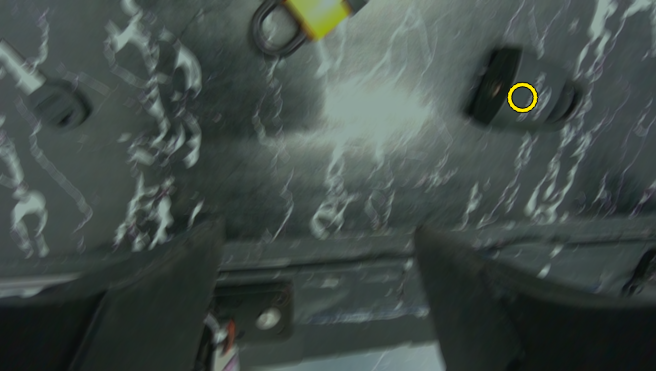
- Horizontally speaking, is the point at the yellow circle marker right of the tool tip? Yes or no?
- yes
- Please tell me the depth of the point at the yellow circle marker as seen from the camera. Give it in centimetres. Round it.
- The point at the yellow circle marker sits about 23cm away.
